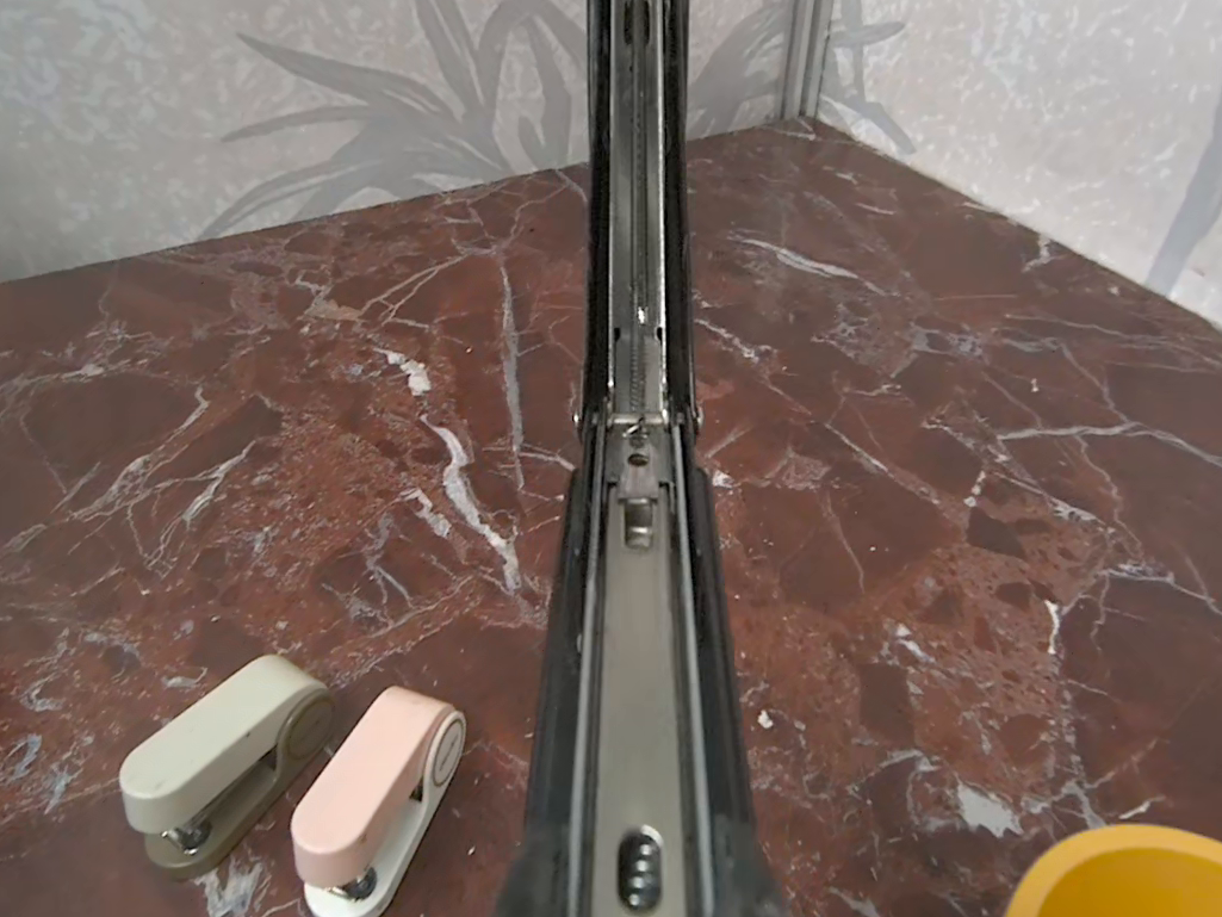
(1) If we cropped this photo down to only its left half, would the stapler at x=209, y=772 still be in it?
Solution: yes
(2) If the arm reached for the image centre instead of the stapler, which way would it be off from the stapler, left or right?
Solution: right
